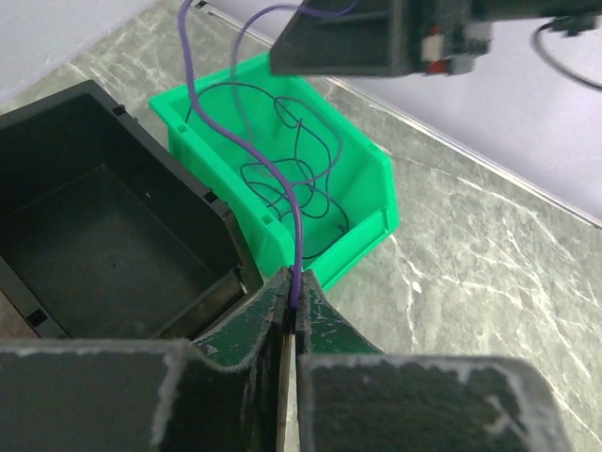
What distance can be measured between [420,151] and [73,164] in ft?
1.11

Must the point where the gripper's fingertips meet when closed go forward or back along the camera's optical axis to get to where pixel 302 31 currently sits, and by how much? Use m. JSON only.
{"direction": "forward", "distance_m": 0.045}

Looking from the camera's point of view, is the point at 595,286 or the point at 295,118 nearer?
the point at 295,118

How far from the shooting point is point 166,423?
0.03 m

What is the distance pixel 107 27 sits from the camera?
415 millimetres

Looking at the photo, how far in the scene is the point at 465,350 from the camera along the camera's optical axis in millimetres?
338

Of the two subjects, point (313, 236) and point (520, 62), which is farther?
point (520, 62)

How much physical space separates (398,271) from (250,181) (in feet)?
0.51

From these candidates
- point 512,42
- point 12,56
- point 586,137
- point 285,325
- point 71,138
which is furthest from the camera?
point 586,137

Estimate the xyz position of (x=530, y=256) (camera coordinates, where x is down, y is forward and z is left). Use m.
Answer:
(0.032, 0.411, -0.238)

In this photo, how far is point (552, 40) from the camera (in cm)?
39.7

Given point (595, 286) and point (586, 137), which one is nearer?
point (595, 286)

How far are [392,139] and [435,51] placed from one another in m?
0.29

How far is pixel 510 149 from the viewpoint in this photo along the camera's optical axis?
19.77 inches

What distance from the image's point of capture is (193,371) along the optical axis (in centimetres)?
3.7

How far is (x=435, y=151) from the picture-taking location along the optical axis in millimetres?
455

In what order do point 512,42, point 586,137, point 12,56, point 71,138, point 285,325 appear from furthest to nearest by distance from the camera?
point 586,137 → point 512,42 → point 12,56 → point 71,138 → point 285,325

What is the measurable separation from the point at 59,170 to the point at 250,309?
26.8 cm

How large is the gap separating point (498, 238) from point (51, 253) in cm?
39.9

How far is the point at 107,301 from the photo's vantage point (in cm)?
28.3

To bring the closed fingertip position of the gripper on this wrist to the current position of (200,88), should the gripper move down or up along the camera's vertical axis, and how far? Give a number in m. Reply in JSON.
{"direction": "up", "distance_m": 0.120}

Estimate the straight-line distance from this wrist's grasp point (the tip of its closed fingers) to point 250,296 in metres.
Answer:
0.14

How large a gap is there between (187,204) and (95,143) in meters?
0.10

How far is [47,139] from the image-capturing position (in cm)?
27.6

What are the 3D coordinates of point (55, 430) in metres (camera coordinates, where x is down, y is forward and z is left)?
(0.015, 0.031, 0.018)

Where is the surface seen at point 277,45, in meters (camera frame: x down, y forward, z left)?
(-0.090, 0.204, 0.012)

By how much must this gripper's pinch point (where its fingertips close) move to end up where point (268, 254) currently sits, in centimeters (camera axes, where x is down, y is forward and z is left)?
(0.1, 12.8, 2.0)
